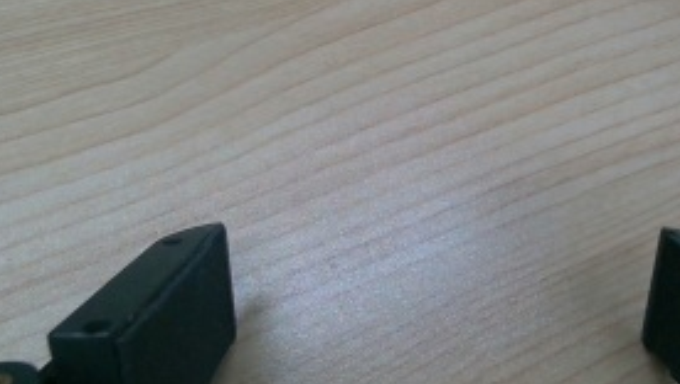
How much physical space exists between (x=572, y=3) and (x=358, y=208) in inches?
3.54

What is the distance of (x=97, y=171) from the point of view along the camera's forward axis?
0.433 ft

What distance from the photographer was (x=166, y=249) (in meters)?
0.08

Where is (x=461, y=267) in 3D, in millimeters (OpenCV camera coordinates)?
(27, 16, 113)

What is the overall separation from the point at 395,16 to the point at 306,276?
8.1 centimetres

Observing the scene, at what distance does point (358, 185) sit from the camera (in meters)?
0.12

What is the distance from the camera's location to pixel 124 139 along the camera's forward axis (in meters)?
0.14

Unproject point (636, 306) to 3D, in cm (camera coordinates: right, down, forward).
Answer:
(6.3, 2.4, 10.6)

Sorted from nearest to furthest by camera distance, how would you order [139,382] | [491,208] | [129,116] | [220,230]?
[139,382] < [220,230] < [491,208] < [129,116]

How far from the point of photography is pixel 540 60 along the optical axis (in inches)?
5.55

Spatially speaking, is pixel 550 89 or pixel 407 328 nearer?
pixel 407 328

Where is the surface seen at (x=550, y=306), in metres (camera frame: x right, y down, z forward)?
(0.044, 0.024, 0.107)

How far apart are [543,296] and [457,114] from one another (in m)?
0.05

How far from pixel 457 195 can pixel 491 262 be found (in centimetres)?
1.8

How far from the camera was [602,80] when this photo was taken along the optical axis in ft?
0.45

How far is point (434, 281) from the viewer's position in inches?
4.42

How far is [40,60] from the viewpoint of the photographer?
0.495ft

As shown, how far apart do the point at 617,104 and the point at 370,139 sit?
0.208 ft

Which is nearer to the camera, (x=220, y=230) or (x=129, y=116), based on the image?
(x=220, y=230)

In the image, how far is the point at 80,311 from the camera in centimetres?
6.7

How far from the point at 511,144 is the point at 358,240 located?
0.04 m

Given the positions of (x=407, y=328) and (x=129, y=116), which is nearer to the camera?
(x=407, y=328)

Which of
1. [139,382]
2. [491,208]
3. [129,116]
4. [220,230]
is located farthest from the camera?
[129,116]
